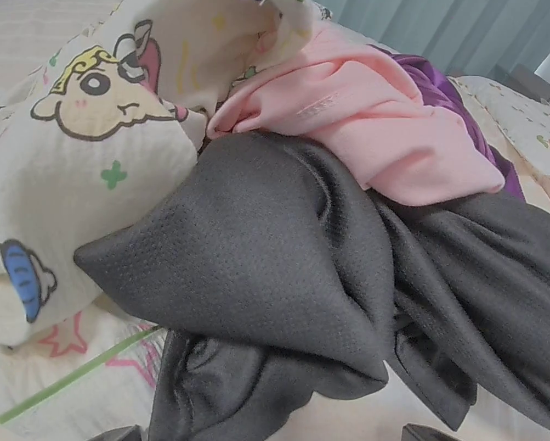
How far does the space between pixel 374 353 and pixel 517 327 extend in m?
0.064

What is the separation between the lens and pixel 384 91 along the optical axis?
108 millimetres

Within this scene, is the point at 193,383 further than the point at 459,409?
No

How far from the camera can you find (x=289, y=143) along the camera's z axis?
0.372 ft

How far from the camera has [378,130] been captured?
0.343 feet

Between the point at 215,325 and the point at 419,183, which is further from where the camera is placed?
the point at 419,183

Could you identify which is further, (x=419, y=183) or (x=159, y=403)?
(x=419, y=183)

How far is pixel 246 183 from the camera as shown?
92 millimetres

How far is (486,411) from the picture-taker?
0.400 feet

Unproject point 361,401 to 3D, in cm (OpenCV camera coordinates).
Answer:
(4.2, 8.2, 11.1)

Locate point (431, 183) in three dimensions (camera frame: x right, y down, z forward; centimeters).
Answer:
(6.2, -1.7, 10.8)

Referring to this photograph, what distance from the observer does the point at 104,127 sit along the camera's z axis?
0.069m

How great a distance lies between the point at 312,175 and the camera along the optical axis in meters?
0.105

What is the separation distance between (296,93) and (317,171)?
0.031 m

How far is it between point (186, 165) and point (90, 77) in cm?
4.0

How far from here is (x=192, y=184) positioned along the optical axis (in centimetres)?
8.7

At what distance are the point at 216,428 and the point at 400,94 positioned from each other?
14.8 cm

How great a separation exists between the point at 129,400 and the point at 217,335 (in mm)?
45

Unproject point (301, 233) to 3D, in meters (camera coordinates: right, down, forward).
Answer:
(0.008, 0.004, 0.089)

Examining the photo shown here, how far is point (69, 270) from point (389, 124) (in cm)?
11.9

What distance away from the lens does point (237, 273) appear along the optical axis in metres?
0.083
